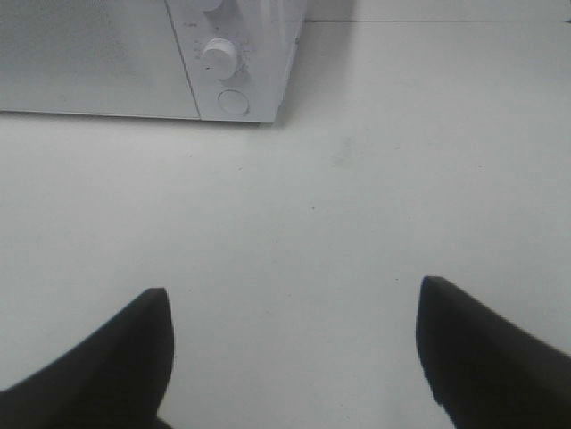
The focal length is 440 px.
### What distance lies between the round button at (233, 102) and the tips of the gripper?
About 41.8cm.

